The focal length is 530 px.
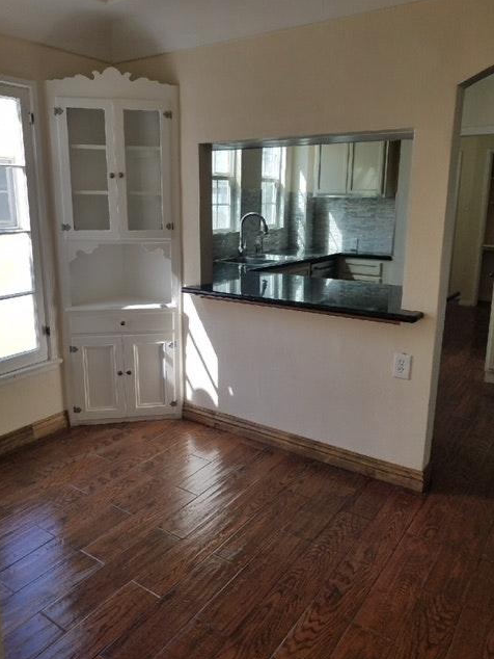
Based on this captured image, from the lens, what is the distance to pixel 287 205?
624 centimetres

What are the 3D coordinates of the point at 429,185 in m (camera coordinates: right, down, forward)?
(0.84, -0.66, 2.44)

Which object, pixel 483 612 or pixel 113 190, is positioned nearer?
pixel 483 612

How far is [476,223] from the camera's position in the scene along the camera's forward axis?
7.18m

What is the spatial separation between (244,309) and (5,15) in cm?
195

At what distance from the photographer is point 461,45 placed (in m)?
2.25

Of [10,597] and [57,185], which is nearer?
[10,597]

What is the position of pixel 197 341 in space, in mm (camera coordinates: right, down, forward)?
(-320, 77, 3447)

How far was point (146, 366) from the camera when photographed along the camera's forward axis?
3462mm

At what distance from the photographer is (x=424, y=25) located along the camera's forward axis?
7.64 ft

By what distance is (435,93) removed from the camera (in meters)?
2.35

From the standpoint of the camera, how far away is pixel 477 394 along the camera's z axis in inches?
160

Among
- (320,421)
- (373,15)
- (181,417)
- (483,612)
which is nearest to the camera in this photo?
(483,612)

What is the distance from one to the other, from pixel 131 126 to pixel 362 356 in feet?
6.26

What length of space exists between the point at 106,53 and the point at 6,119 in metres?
0.80

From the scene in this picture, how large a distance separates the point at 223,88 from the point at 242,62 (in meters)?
0.17

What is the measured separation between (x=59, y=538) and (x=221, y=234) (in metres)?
3.53

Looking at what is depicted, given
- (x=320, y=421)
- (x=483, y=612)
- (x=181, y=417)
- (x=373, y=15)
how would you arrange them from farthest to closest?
1. (x=181, y=417)
2. (x=320, y=421)
3. (x=373, y=15)
4. (x=483, y=612)

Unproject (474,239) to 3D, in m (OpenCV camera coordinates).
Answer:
(3.11, -1.22, 7.24)

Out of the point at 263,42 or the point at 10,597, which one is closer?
the point at 10,597

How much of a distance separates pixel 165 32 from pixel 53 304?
5.57 ft

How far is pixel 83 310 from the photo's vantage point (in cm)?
329

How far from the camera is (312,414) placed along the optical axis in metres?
3.03
